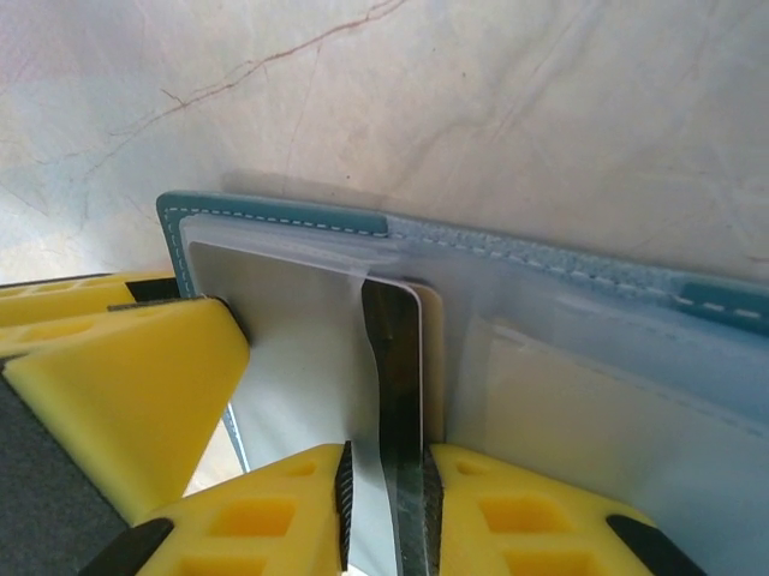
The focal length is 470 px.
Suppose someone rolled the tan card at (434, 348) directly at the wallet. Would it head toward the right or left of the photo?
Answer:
Right
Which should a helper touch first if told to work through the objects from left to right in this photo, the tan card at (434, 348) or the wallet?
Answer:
The tan card
